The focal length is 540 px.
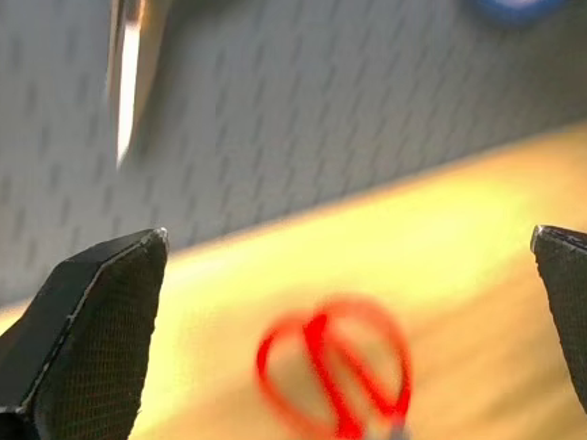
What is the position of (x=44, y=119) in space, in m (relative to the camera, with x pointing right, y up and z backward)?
(-0.127, 0.051, -0.272)

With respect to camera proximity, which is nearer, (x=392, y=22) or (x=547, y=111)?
(x=392, y=22)

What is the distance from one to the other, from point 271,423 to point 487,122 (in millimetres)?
296

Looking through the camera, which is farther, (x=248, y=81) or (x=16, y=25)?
(x=248, y=81)

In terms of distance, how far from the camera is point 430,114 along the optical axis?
0.399 m

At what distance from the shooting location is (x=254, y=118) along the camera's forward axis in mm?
329

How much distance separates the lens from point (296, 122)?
0.346 meters

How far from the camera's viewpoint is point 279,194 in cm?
38.3

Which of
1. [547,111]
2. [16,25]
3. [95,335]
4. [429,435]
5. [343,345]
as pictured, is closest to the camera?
[95,335]

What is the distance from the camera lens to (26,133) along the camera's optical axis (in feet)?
0.897

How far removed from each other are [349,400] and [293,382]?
0.105 feet

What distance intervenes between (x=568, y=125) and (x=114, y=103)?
0.419 meters

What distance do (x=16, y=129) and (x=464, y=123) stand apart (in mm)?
318

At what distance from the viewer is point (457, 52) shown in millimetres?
368

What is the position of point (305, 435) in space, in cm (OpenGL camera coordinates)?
(0.6, -11.1, -27.8)

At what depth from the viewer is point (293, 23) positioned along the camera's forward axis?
0.971ft

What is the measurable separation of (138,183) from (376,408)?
0.615 ft

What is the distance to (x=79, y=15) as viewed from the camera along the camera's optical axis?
0.802 ft

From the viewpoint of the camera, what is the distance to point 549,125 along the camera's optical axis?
18.80 inches

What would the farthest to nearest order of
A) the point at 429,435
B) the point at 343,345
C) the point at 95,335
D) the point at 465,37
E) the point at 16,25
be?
the point at 465,37 > the point at 343,345 > the point at 429,435 > the point at 16,25 > the point at 95,335

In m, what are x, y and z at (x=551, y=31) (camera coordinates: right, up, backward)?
(0.196, 0.143, -0.396)

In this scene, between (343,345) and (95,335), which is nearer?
(95,335)

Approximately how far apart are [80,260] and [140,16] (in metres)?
0.169
